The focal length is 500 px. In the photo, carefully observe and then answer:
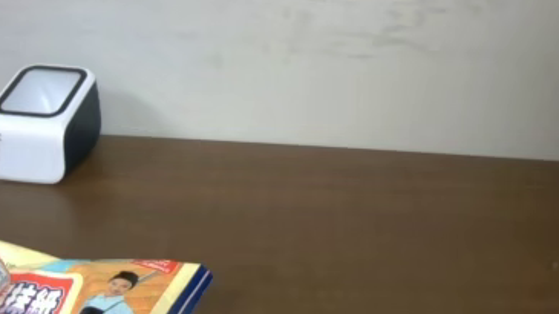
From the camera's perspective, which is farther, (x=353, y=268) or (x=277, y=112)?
(x=277, y=112)

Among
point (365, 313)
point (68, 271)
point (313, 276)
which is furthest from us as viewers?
point (313, 276)

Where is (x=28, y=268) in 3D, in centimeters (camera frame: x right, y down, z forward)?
(-16.7, 7.5, 32.9)

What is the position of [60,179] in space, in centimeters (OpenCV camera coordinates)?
(-22.6, 2.5, 51.9)

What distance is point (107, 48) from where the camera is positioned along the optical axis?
0.601 metres

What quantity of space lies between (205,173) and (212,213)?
0.085 m

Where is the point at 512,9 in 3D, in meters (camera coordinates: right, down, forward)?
(0.256, -0.161, 0.552)

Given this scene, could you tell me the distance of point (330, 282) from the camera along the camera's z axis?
390mm

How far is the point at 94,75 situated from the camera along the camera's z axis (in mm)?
615

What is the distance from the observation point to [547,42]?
564 mm

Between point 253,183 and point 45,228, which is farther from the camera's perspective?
point 253,183

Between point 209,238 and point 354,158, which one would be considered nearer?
point 209,238

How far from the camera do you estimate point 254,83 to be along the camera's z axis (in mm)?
611

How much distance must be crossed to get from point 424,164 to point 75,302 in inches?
17.18

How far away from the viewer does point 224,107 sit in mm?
626

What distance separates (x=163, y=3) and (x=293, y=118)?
0.653 feet

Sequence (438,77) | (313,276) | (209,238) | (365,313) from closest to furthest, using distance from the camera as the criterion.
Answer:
(365,313), (313,276), (209,238), (438,77)

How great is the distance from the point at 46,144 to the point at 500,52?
49.9cm

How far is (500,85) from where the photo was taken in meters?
0.591

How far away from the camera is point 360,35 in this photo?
578mm

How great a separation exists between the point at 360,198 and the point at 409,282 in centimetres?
13.9

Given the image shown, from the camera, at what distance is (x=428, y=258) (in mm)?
427

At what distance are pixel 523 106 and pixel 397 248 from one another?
0.948 ft
